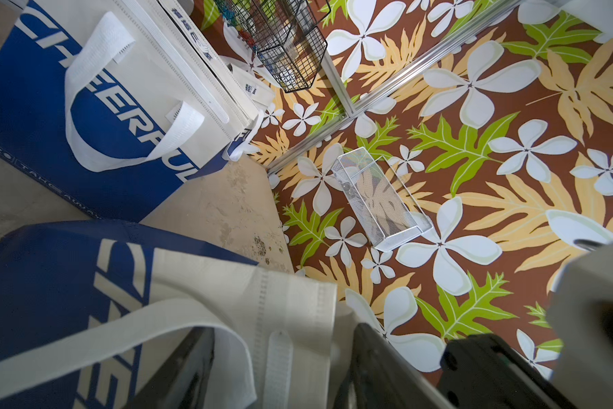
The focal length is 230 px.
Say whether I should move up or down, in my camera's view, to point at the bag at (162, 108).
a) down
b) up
b)
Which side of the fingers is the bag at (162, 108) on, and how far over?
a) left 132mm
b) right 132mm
a)
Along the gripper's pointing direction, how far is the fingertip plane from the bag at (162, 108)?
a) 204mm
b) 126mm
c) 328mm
a)
